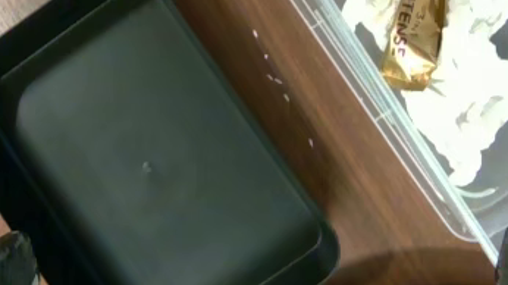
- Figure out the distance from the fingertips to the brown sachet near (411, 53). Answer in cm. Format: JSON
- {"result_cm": 26.3}
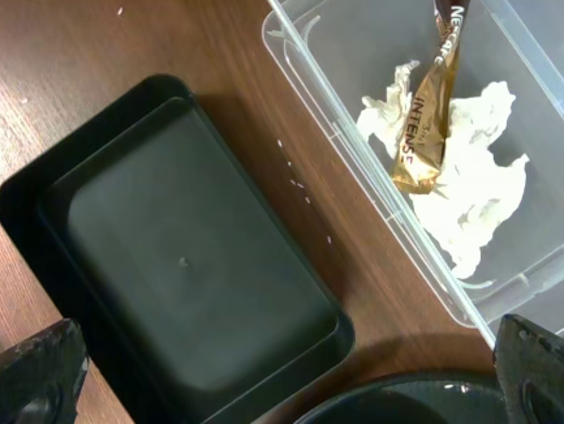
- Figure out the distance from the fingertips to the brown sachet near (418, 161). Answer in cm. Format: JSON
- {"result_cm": 26.2}
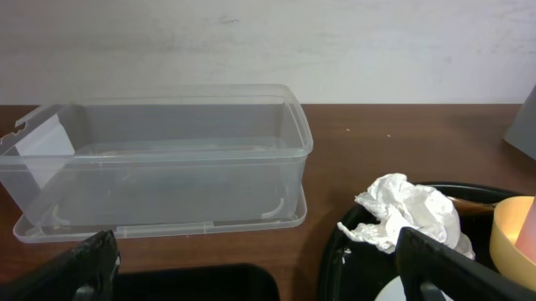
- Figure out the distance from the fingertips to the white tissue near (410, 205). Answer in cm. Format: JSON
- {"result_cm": 25.8}
